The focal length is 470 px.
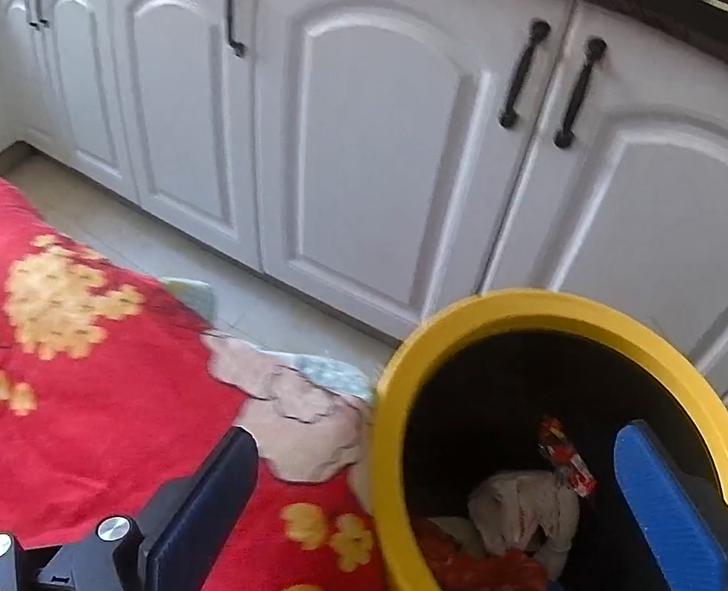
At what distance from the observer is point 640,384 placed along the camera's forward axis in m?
0.305

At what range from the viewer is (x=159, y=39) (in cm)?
65.0

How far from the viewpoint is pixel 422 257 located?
2.143 feet

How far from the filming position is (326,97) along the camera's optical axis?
56.7 cm

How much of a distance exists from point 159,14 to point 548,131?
638mm

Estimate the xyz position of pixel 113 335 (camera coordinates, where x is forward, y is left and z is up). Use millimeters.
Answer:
(191, 115, -17)

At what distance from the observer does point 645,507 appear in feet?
0.265

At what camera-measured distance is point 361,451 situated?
0.192m

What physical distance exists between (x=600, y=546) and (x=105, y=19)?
3.630ft

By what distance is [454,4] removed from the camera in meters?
0.408

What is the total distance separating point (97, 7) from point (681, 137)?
991mm

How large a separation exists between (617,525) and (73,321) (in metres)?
0.425

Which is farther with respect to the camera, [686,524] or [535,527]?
[535,527]

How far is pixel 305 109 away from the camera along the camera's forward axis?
1.956 ft

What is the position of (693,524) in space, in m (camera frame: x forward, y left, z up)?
(0.061, -0.059, -0.042)

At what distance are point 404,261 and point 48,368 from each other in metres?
0.544

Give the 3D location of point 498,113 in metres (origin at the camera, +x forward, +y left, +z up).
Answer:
(0.463, -0.140, 0.199)

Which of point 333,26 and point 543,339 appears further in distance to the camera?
point 333,26

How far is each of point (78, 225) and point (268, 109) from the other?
779mm

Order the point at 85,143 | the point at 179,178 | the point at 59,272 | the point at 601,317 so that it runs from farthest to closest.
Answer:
the point at 85,143, the point at 179,178, the point at 601,317, the point at 59,272

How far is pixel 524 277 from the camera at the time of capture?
580 millimetres

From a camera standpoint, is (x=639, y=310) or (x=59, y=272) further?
(x=639, y=310)

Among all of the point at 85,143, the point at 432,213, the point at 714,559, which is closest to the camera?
the point at 714,559
